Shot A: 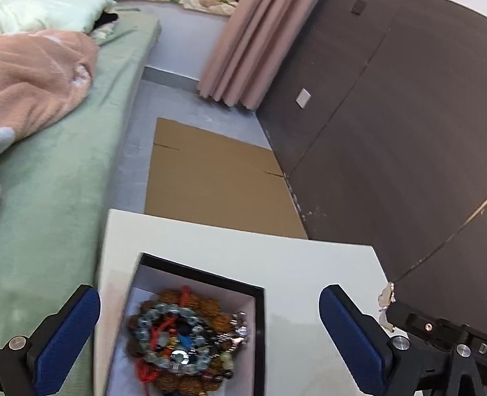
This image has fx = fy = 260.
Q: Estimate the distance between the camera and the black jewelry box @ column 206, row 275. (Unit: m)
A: About 0.193 m.
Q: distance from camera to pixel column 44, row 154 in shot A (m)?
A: About 0.254 m.
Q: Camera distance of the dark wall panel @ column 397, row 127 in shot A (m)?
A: About 0.798 m.
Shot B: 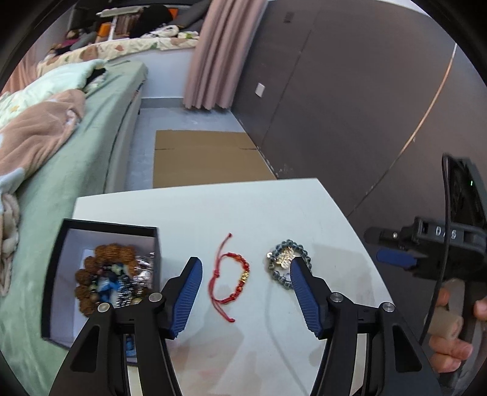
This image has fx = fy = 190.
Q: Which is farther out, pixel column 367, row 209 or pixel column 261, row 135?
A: Pixel column 261, row 135.
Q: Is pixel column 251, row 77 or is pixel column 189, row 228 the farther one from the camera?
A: Pixel column 251, row 77.
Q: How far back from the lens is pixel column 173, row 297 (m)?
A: About 0.072 m.
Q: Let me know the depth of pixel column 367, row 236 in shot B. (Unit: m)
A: About 0.163 m.
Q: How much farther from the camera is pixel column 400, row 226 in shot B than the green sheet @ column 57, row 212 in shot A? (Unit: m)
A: 0.251 m.
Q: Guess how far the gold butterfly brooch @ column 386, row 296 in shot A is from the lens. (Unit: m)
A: About 0.179 m.
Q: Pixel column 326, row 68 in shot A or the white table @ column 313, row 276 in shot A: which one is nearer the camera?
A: The white table @ column 313, row 276 in shot A.
